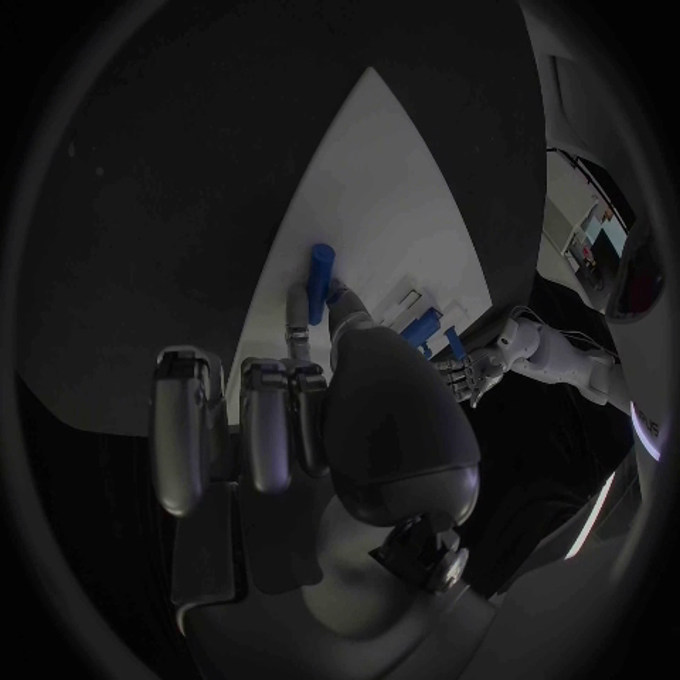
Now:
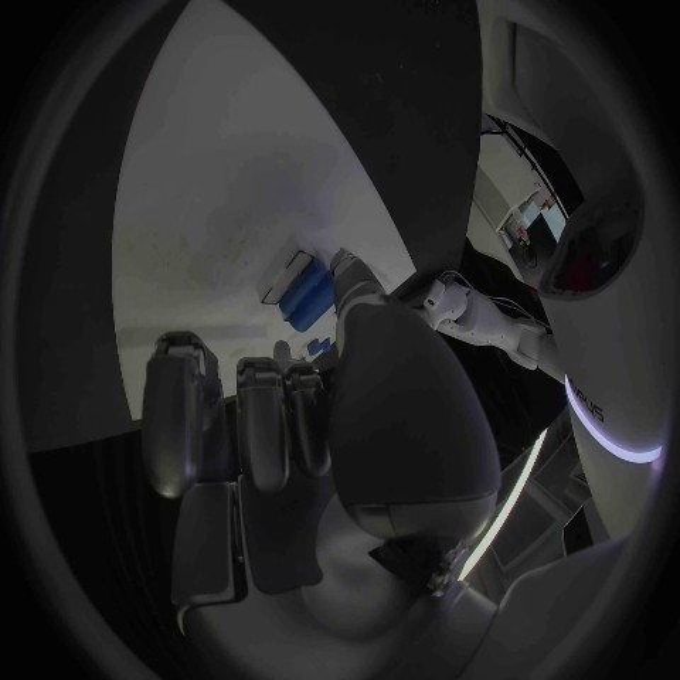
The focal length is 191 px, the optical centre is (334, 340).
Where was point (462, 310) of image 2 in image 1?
[535, 348]
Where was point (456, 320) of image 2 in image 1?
[529, 358]
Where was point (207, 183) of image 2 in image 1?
[353, 229]
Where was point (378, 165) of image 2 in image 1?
[471, 217]
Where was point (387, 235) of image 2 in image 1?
[472, 275]
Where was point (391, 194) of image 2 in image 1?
[478, 240]
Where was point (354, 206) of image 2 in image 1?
[452, 251]
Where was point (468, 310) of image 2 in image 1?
[540, 347]
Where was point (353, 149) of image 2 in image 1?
[455, 206]
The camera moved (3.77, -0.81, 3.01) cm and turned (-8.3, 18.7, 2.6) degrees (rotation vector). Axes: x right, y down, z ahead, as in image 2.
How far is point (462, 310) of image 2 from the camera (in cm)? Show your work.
Match in image 1: (535, 348)
Lens distortion: too large to triangulate
Depth by eye ≈ 42.4 cm
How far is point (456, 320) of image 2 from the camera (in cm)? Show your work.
Match in image 1: (529, 358)
Lens distortion: too large to triangulate
Depth by eye ≈ 44.4 cm
